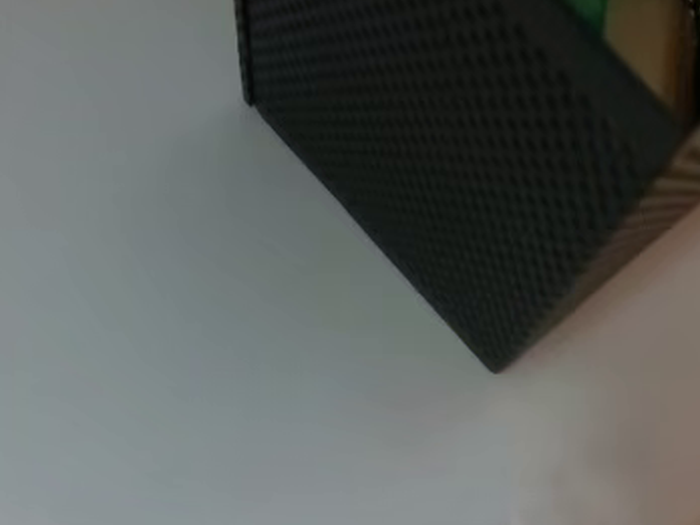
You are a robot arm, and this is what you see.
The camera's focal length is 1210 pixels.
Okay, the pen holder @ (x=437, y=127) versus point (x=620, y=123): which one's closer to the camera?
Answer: point (x=620, y=123)
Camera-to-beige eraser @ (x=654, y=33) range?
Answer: ~0.215 m
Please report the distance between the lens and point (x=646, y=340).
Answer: ~0.223 m
